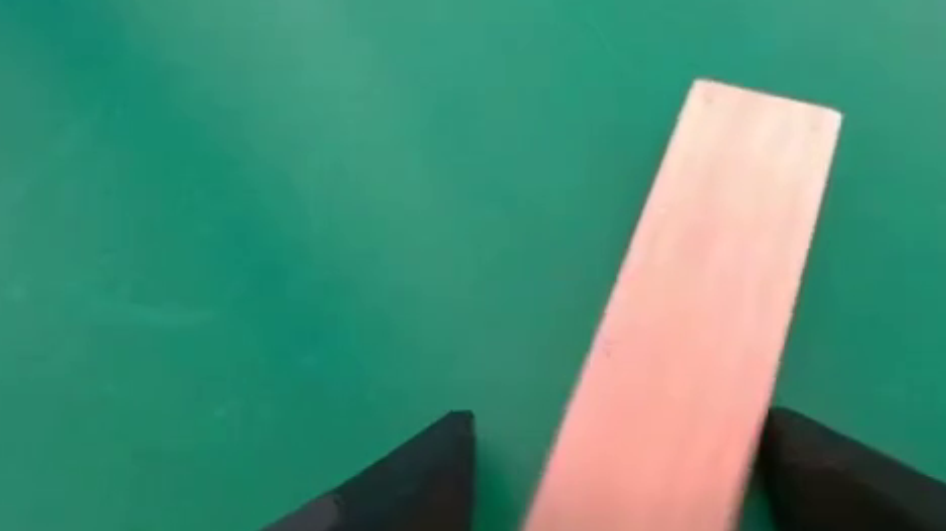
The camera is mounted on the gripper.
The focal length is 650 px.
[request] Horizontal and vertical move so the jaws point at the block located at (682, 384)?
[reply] 1 centimeter right, then 2 centimeters up.
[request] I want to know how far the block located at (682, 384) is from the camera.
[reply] 9 centimeters.
